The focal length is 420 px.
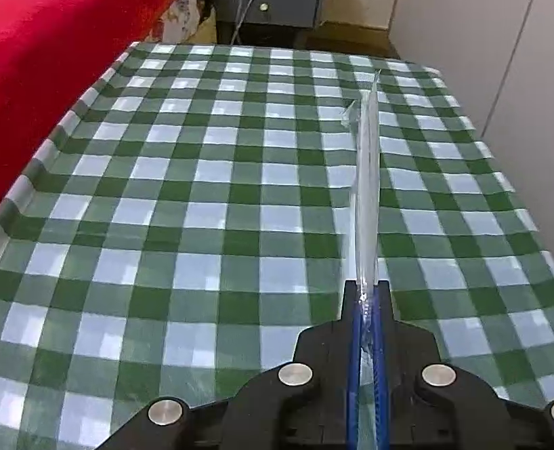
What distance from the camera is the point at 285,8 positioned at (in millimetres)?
1116

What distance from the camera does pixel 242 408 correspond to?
0.07 meters

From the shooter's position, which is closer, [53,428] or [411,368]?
[411,368]

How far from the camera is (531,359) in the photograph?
0.781 ft

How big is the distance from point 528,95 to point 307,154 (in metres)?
0.48

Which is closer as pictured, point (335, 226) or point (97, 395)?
point (97, 395)

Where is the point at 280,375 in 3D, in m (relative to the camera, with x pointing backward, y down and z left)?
(-0.082, 0.031, 0.000)

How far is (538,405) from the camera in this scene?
0.696 feet

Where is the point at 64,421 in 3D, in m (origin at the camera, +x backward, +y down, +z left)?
(-0.200, 0.113, 0.128)

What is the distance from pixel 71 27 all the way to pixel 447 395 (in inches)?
19.79

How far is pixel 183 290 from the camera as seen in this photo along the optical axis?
0.28m

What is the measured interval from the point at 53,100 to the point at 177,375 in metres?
0.31

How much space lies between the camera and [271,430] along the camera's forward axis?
2.62 inches

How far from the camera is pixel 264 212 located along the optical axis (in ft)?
1.10

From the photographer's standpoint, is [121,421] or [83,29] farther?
[83,29]

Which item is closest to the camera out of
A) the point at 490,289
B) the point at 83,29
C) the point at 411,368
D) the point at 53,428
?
the point at 411,368

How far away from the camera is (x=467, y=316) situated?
0.27m

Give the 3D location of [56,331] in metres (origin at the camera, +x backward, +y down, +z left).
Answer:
(-0.241, 0.070, 0.148)

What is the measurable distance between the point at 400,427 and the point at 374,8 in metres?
1.65

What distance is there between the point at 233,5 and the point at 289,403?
1228 millimetres

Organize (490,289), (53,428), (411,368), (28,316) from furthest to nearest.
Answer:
(490,289) > (28,316) > (53,428) > (411,368)

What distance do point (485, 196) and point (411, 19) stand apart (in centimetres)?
108.6

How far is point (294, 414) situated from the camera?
7.4 centimetres
